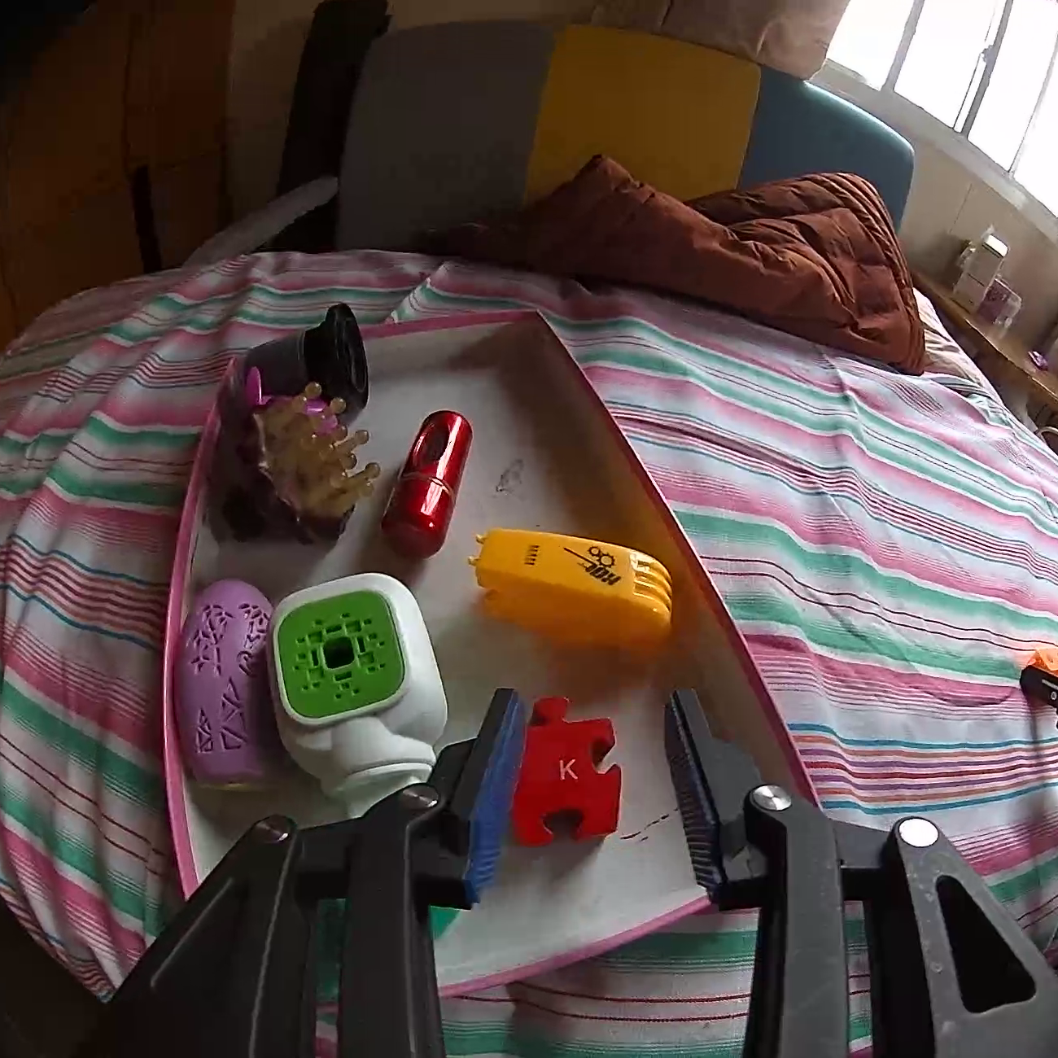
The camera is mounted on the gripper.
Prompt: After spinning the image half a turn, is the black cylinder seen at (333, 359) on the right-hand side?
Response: yes

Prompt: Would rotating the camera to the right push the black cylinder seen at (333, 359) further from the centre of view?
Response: yes

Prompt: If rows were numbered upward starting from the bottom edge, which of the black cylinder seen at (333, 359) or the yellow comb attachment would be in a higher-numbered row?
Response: the black cylinder

